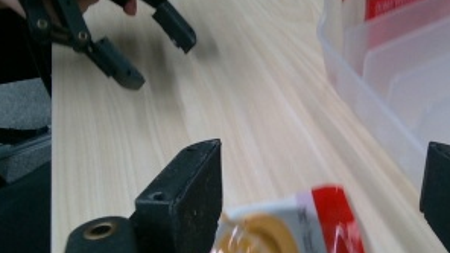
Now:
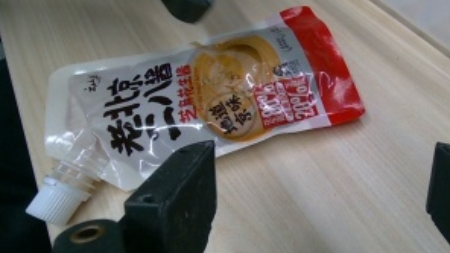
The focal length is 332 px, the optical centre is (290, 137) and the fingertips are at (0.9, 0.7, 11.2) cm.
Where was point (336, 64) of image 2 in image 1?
out of view
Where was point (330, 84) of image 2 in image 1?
out of view
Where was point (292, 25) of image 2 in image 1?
[321, 215]
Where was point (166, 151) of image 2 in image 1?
out of view
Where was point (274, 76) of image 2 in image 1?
out of view
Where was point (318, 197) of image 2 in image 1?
out of view
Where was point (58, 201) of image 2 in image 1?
out of view
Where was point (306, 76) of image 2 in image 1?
out of view
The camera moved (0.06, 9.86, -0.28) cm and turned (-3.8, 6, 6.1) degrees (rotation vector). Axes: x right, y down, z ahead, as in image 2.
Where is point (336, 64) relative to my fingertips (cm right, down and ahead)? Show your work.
Match in image 1: out of view, so can't triangulate
Depth ≈ 18.0 cm
Right of the camera = (x - centre x) * depth / focal length = (336 - 290) * 18.0 / 332 = 2.5 cm
Down from the camera = (y - centre y) * depth / focal length = (64 - 137) * 18.0 / 332 = -4.0 cm
Offset = (right, down, depth) - fingertips = (2.5, -4.0, 18.0) - (0.9, 0.7, 11.2) = (1.6, -4.7, 6.8) cm
Would the fingertips close on that exact spot? no
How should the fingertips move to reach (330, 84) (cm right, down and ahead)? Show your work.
Match in image 1: out of view, so can't triangulate
Depth ≈ 17.4 cm
Right of the camera = (x - centre x) * depth / focal length = (330 - 290) * 17.4 / 332 = 2.1 cm
Down from the camera = (y - centre y) * depth / focal length = (84 - 137) * 17.4 / 332 = -2.8 cm
Offset = (right, down, depth) - fingertips = (2.1, -2.8, 17.4) - (0.9, 0.7, 11.2) = (1.2, -3.5, 6.2) cm
Would the fingertips close on that exact spot? no
